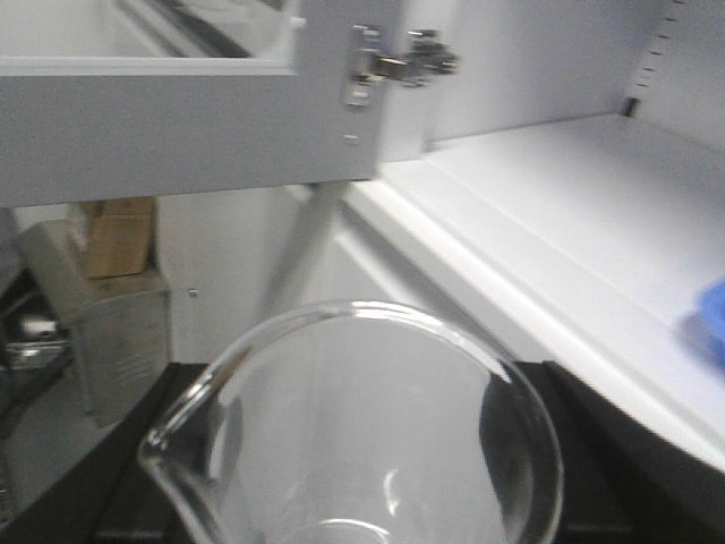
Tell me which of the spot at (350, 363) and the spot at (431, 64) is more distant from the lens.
It's the spot at (431, 64).
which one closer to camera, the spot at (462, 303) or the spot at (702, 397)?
The spot at (702, 397) sits closer.
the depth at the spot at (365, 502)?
12.1 cm, roughly.
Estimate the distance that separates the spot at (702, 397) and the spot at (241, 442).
About 31.8 cm, straight-line.
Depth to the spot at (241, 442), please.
Maybe 10.3 cm.
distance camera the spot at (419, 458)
Roughly 11.7 cm.
